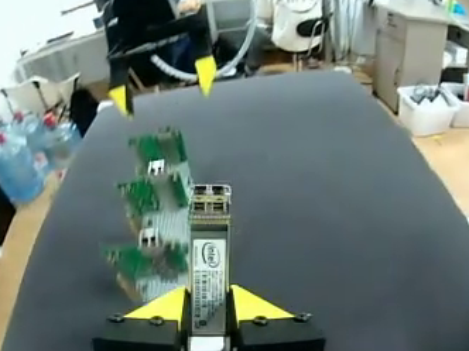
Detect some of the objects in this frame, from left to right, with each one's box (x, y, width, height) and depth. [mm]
white office chair: [0, 73, 79, 47]; 1851 mm
blue water bottle: [44, 113, 37, 56]; 1568 mm
green circuit board: [105, 128, 89, 174]; 286 mm
white plastic bin: [398, 86, 60, 51]; 1498 mm

